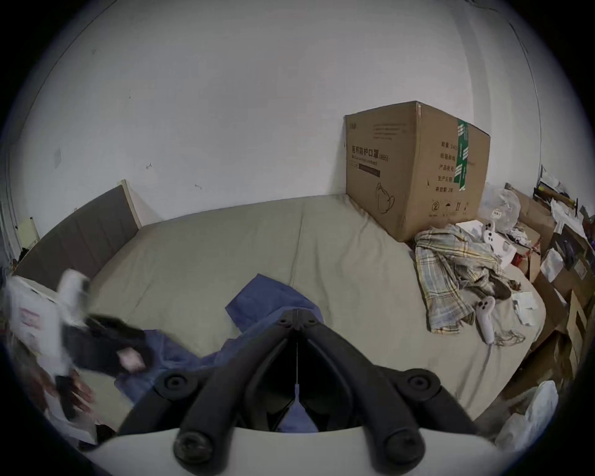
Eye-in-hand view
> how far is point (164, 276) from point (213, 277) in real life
21.5 cm
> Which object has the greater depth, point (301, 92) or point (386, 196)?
point (301, 92)
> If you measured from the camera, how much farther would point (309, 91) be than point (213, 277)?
25.2 cm
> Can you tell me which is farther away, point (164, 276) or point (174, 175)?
point (174, 175)
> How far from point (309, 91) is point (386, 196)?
71.5 cm
